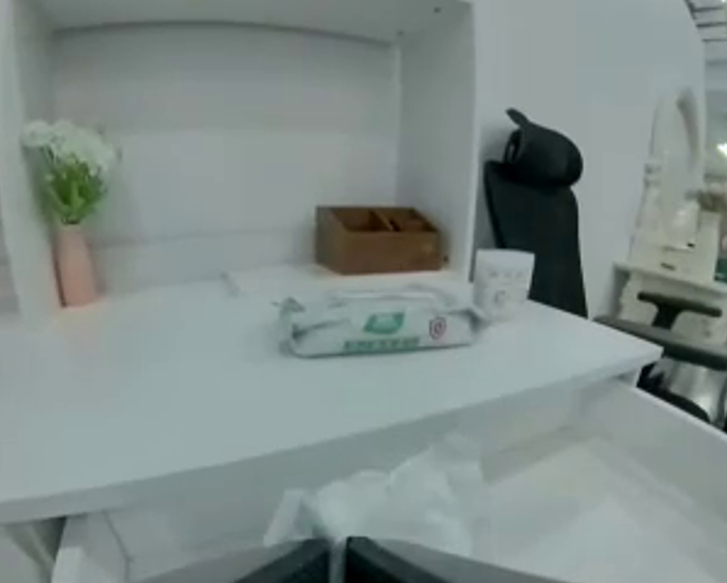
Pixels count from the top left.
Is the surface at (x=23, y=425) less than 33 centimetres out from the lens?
Yes.
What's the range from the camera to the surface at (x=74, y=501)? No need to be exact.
13 centimetres.
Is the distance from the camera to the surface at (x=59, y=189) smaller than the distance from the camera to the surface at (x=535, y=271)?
Yes.
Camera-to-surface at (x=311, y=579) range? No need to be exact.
Estimated at 8 centimetres.
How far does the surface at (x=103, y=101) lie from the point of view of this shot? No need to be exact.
That's 55 centimetres.
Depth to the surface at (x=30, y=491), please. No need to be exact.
Approximately 12 centimetres.
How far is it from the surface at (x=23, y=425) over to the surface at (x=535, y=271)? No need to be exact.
They're about 96 centimetres apart.
